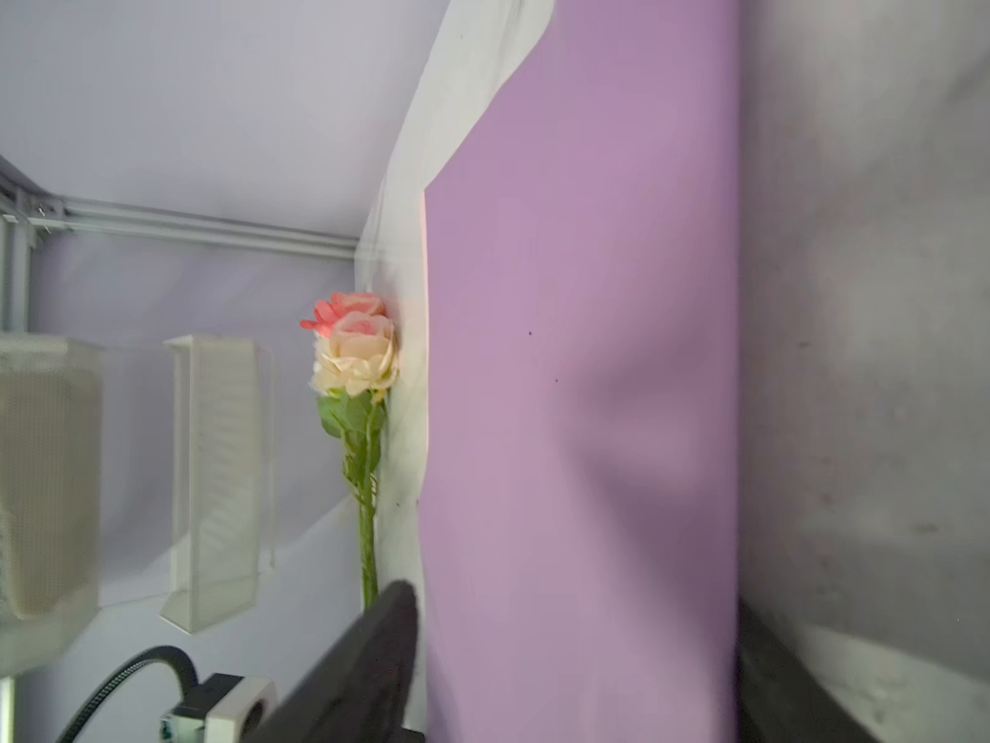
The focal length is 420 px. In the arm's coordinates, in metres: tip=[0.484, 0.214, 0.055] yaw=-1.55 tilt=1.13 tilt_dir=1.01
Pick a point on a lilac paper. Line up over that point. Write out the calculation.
Lilac paper: pixel (576, 527)
Spot straight below the gripper: (643, 569)
Offset right in the picture: about -0.027 m
Offset up in the picture: about 0.004 m
Picture right, in the arm's axes = (cos(yaw), sin(yaw)) = (cos(-1.55), sin(-1.55)) = (0.021, -1.000)
Picture up, in the arm's axes = (-sin(yaw), cos(yaw)) = (1.000, 0.021)
Move = offset right * picture right + offset up * picture up = -0.027 * (0.021, -1.000) + 0.004 * (1.000, 0.021) = (0.003, 0.027) m
New position = tip + move = (0.484, 0.214) + (0.003, 0.027) = (0.487, 0.241) m
Length of the move = sqrt(0.003^2 + 0.027^2) = 0.027 m
Lined up before moving (within 0.02 m)? 0.027 >= 0.02, so no
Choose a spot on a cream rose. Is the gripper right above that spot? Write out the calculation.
Cream rose: pixel (357, 351)
Spot straight below the gripper: (643, 569)
Offset right in the picture: about -0.319 m
Offset up in the picture: about 0.073 m
Picture right, in the arm's axes = (cos(yaw), sin(yaw)) = (cos(-1.55), sin(-1.55)) = (0.021, -1.000)
Picture up, in the arm's axes = (-sin(yaw), cos(yaw)) = (1.000, 0.021)
Move = offset right * picture right + offset up * picture up = -0.319 * (0.021, -1.000) + 0.073 * (1.000, 0.021) = (0.066, 0.321) m
New position = tip + move = (0.484, 0.214) + (0.066, 0.321) = (0.550, 0.535) m
Length of the move = sqrt(0.066^2 + 0.321^2) = 0.328 m
Lined up (within 0.02 m)? 0.328 >= 0.02, so no
